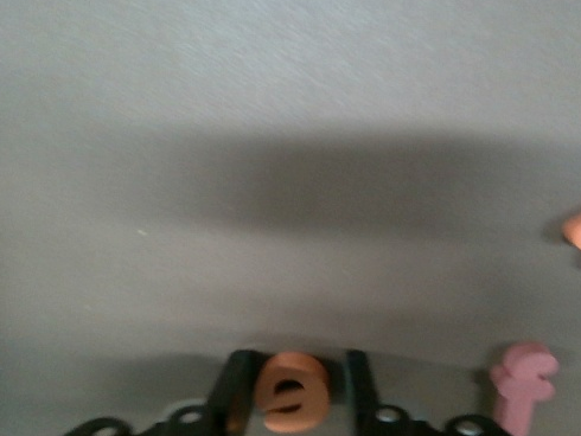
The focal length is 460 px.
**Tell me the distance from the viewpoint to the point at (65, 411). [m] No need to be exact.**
~0.17 m

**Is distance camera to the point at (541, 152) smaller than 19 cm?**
Yes

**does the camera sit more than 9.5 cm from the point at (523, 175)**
Yes

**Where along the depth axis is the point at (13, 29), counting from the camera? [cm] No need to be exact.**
~14 cm

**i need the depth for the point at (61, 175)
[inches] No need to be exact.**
~6 in

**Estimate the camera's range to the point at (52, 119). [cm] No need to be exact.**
~14 cm

